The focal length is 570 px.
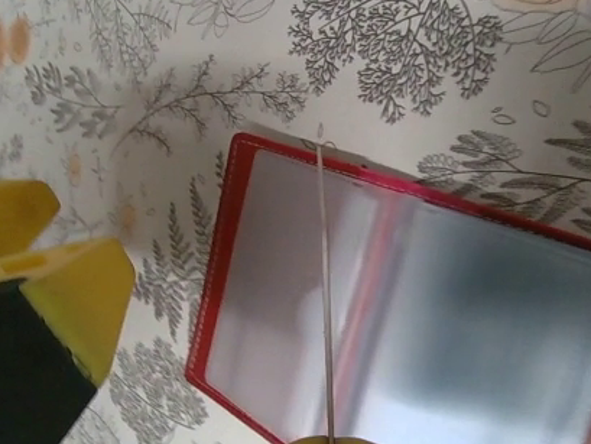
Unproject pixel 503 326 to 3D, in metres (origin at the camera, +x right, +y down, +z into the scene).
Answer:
(0.057, 0.028, 0.150)

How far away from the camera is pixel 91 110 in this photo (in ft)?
0.987

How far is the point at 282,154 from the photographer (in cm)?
20.9

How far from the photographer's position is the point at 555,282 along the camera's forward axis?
141mm

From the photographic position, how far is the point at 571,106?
14.2 centimetres

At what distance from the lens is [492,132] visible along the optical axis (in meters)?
0.156

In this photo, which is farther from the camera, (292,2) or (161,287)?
(161,287)

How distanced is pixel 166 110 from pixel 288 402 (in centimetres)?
13.8

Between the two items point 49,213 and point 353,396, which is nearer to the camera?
point 353,396

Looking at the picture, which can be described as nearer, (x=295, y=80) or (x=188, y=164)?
(x=295, y=80)

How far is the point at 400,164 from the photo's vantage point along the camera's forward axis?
0.176 m

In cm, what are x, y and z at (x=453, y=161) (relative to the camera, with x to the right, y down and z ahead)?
(4.6, -1.8, 16.4)

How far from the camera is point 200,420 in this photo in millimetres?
241

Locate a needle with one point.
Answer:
(324,294)

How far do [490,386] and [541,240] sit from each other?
0.141ft

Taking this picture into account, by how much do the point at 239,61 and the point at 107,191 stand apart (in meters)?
0.108

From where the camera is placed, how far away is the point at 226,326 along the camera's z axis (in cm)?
22.9

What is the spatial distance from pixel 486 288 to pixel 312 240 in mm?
66
